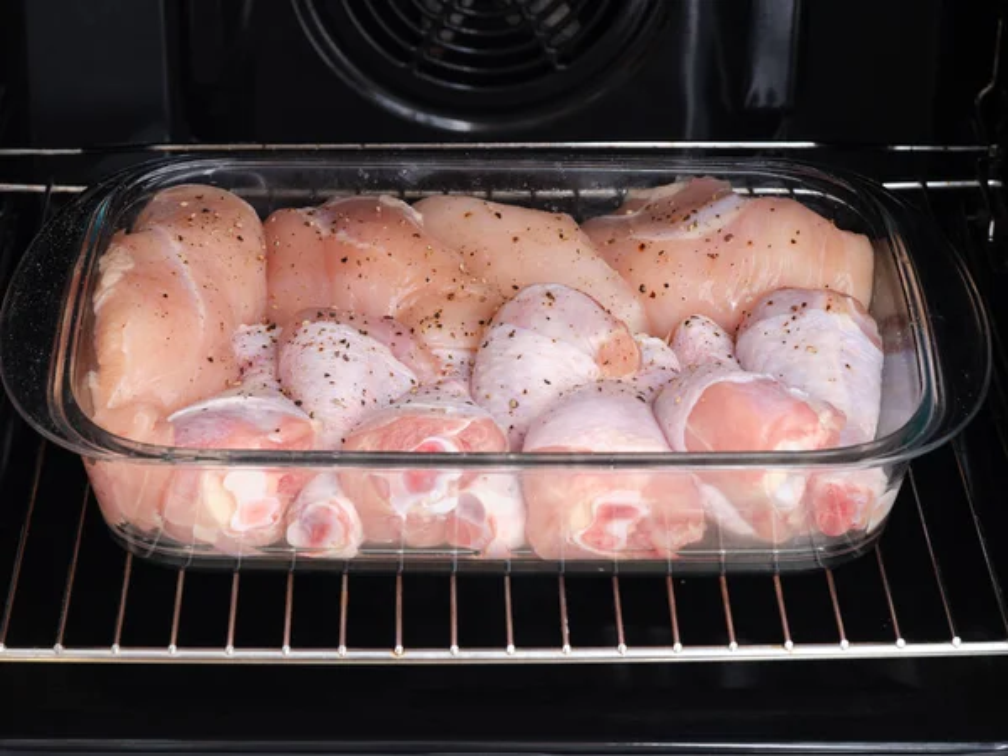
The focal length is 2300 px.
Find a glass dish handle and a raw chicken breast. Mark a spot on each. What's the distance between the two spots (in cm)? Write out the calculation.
Glass dish handle: pixel (950, 323), depth ≈ 91.3 cm
Raw chicken breast: pixel (724, 252), depth ≈ 98.1 cm
Offset across the image ≈ 8.9 cm
Depth offset = 98.1 − 91.3 = 6.8 cm
Straight-line distance = √(offset across the image² + depth offset²) = √(8.9² + 6.8²) = 11.2 cm
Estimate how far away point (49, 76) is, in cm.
98.2
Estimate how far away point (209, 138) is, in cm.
100.8
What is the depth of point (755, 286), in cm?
98.3
